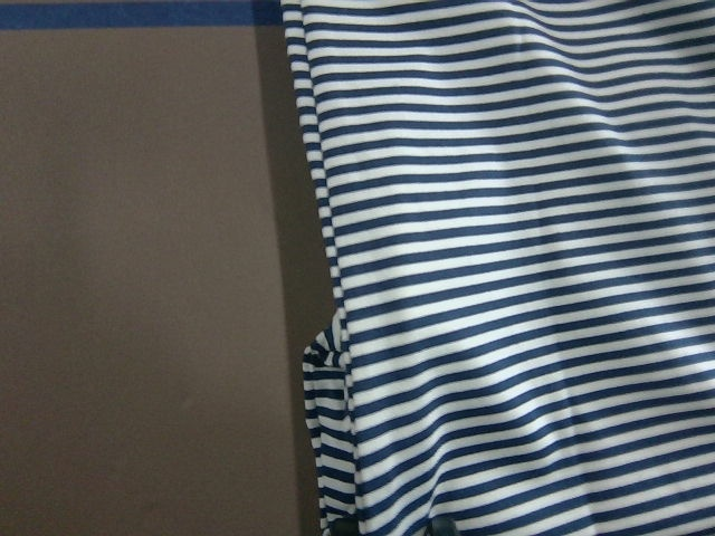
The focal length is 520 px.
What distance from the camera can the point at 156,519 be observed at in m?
0.161

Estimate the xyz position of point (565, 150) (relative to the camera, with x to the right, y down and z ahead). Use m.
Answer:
(0.075, -0.044, 0.189)

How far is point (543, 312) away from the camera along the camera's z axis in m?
0.182

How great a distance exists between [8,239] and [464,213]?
0.501 feet

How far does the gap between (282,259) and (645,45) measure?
164 mm

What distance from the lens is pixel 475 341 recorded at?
17.1 centimetres

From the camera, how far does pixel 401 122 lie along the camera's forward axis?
7.09 inches

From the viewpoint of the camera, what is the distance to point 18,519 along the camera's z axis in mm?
157

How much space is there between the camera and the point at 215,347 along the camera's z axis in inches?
6.73

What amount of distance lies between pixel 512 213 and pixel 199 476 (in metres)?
0.137

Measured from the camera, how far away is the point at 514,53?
0.623 feet

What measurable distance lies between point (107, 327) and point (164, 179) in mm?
53

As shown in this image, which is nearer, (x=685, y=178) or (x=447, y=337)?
(x=447, y=337)

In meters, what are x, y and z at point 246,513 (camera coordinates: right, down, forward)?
(-0.035, 0.076, 0.164)

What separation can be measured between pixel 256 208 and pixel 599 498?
151 millimetres

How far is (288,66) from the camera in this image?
19.0 centimetres

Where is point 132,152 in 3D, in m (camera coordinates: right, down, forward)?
(-0.078, -0.041, 0.180)

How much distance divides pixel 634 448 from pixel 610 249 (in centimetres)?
6.9

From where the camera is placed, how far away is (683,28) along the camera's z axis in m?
0.201

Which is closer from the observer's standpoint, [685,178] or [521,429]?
[521,429]
